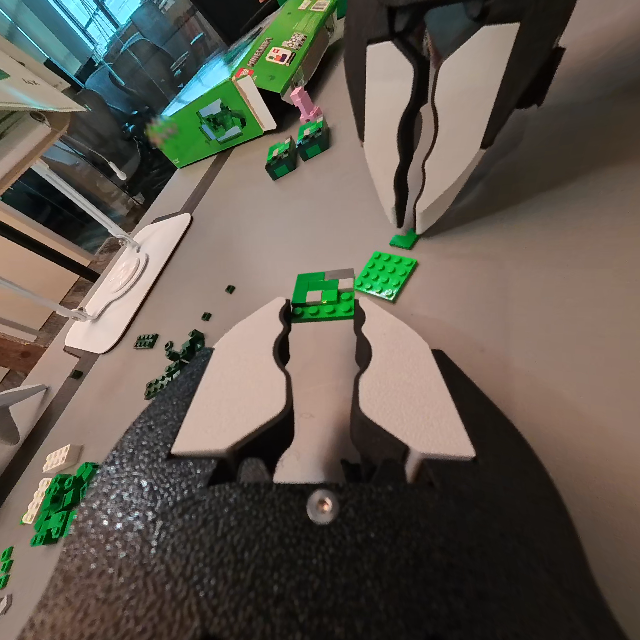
Operator: Which one is closer up, the surface at (155, 71) or the surface at (285, 382)?
Robot: the surface at (285, 382)
Operator: Determine the distance from the surface at (28, 468) to the surface at (328, 492). I need it in meters.
Robot: 0.40 m
Operator: Please report the distance between the lens and the surface at (67, 0). I need it in meters.
Robot: 3.85 m
Operator: Of the surface at (28, 468) and the surface at (328, 492), which is a longer way from the camera?
Robot: the surface at (28, 468)
Operator: What's the z-distance of the surface at (105, 364) from the camera? I need it in meters.
Robot: 0.31 m
